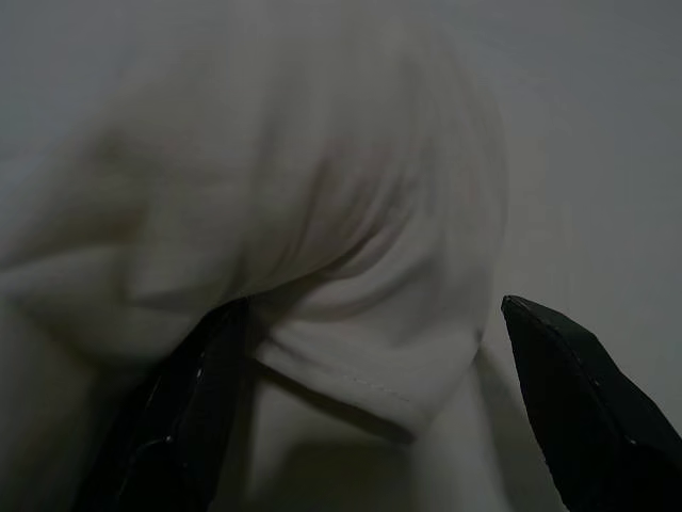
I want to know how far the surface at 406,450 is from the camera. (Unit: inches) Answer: 4 inches
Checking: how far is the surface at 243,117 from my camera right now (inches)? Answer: 3 inches
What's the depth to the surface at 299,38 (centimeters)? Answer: 9 centimeters
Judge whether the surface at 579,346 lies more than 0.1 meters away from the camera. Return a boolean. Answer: false
